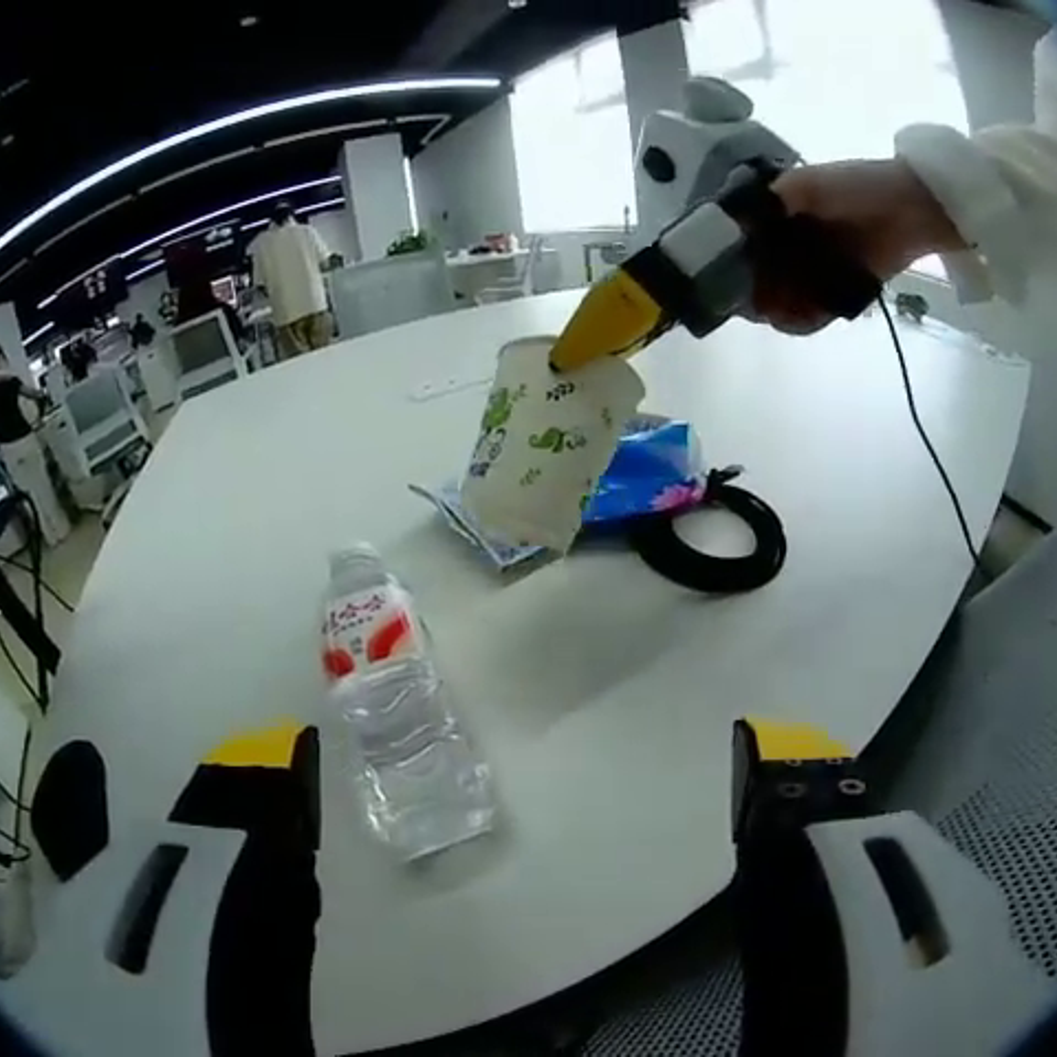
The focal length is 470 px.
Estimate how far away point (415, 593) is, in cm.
28.7
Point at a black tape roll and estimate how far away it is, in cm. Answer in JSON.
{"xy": [710, 573], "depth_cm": 26.0}
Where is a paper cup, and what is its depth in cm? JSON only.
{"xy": [551, 428], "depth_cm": 18.7}
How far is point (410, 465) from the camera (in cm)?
42.8
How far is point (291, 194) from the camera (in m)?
4.34
